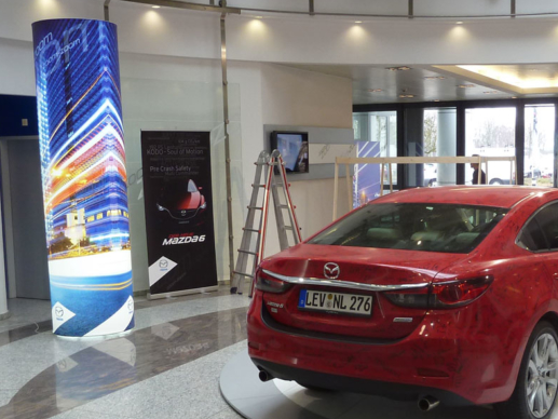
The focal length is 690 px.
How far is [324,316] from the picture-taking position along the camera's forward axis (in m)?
3.26

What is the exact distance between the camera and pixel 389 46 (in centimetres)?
885

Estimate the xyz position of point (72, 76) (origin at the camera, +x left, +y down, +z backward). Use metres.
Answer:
(1.68, -1.08, -5.57)

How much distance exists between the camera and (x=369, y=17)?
8.60 meters

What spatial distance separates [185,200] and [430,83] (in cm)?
603

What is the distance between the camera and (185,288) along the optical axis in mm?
7606

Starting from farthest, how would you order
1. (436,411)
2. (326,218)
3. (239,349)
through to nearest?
(326,218) → (239,349) → (436,411)

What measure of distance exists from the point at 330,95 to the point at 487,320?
7528 mm

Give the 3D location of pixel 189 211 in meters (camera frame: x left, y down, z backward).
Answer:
(0.99, 0.02, -7.59)

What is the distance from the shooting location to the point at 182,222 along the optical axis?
7.55 m

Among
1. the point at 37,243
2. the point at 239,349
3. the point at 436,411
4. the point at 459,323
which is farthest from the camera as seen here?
the point at 37,243

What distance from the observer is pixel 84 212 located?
5.64 metres

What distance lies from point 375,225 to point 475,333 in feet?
3.31

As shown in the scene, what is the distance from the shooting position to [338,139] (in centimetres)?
1044

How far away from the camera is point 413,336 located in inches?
117

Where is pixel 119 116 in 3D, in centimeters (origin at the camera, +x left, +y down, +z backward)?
(136, -79, -582)

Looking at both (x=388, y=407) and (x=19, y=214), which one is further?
(x=19, y=214)

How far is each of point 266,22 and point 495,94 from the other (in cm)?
804

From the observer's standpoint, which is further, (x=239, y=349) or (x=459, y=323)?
(x=239, y=349)

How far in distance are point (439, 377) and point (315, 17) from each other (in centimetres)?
630

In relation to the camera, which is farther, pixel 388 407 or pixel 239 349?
pixel 239 349

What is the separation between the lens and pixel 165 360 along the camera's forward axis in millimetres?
5027

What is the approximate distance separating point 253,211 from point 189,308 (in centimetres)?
133
